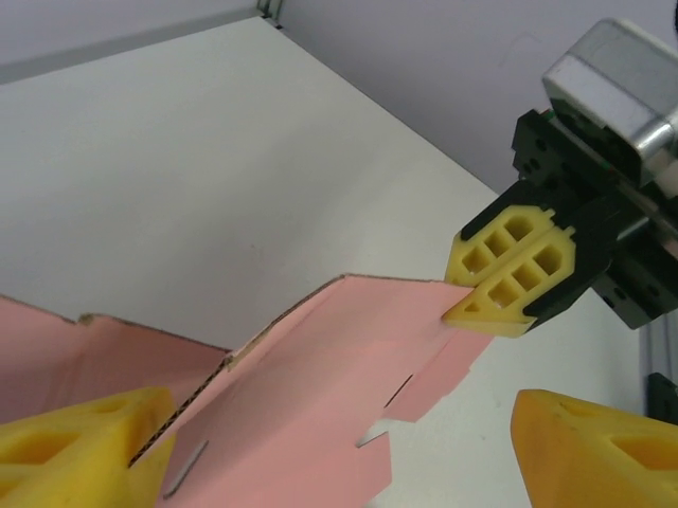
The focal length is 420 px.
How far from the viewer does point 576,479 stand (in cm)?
6.9

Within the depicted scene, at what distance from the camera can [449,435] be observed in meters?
0.34

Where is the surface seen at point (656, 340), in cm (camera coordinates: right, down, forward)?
(41.7, 11.2, 53.5)

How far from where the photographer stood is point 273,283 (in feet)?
1.19

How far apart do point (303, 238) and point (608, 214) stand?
28.4cm

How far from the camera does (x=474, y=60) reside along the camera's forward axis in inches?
21.95

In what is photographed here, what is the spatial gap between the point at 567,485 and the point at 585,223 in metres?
0.11

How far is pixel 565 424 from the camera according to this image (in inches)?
2.87

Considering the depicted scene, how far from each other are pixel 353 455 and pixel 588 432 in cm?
24.2

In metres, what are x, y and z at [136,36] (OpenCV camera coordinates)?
(-0.232, -0.253, 0.479)

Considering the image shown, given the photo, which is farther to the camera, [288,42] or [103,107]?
[288,42]

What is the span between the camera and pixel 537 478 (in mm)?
82

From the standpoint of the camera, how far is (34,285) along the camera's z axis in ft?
0.93

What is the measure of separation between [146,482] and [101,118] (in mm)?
399

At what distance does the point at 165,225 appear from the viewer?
35.1cm

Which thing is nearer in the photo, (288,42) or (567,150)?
(567,150)

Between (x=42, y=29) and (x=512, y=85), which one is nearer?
(x=42, y=29)
